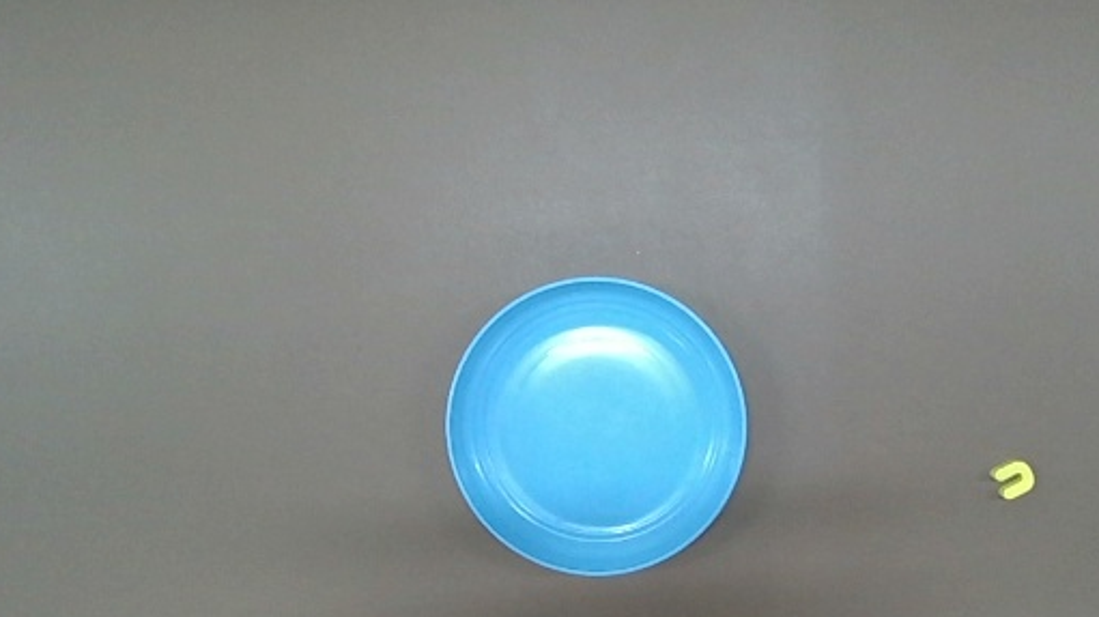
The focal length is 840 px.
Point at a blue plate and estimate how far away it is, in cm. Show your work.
Location: (594, 428)
Endpoints: (446, 426), (745, 426)
Apparent span = 745 - 446 = 299 px
Physical span ≈ 19.8 cm
Depth = focal length · physical span / apparent span = 840 · 19.8 / 299 = 55.6 cm
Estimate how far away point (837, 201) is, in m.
0.56
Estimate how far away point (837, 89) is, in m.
0.55
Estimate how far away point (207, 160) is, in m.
0.56
